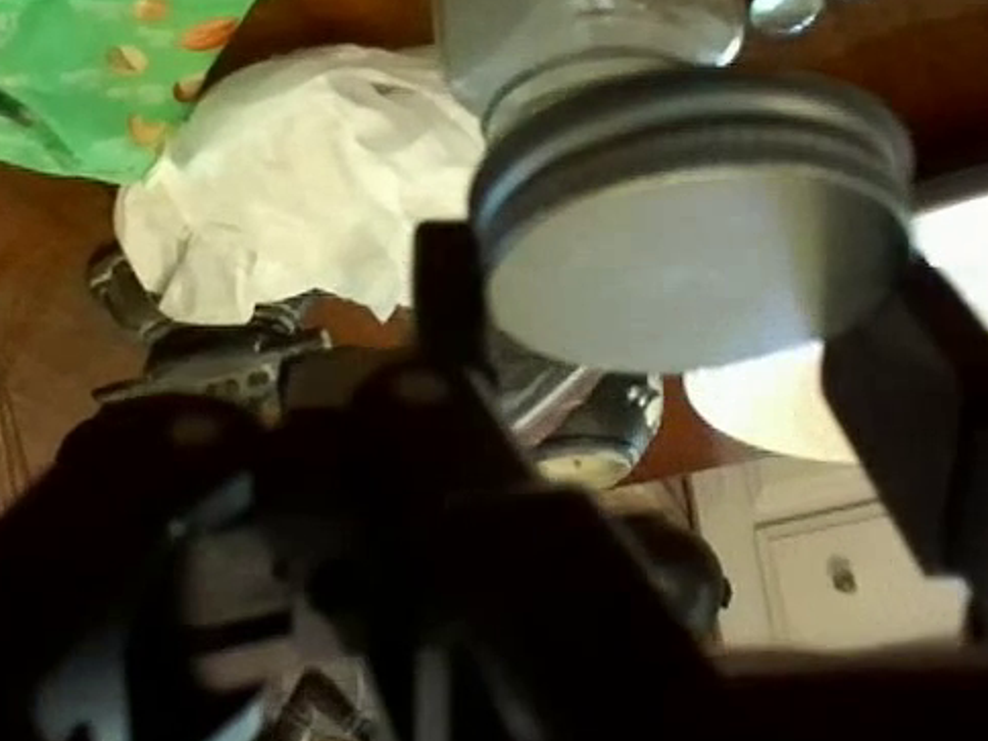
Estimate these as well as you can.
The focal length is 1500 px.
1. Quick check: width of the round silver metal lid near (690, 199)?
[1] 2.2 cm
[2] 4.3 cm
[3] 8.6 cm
2
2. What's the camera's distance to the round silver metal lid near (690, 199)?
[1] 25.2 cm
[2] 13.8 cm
2
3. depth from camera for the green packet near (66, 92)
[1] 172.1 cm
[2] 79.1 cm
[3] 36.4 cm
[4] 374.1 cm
3
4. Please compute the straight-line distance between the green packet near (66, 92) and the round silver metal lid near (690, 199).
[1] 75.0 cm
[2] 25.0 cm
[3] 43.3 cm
2
